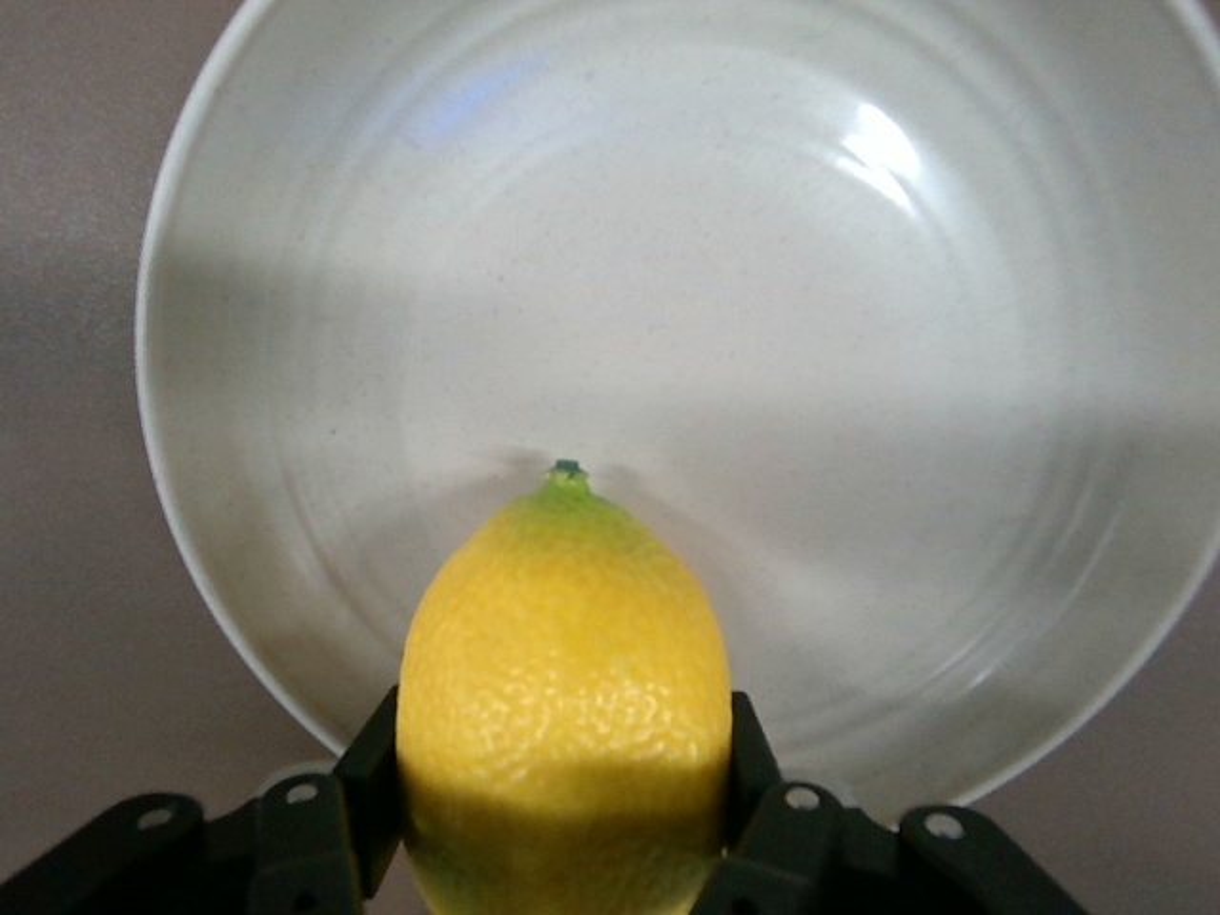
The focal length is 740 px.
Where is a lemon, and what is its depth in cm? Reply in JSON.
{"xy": [565, 719], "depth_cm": 11.3}
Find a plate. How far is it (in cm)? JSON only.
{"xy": [849, 281], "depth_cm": 16.0}
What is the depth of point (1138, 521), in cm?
16.2
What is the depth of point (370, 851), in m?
0.126
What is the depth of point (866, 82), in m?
0.150
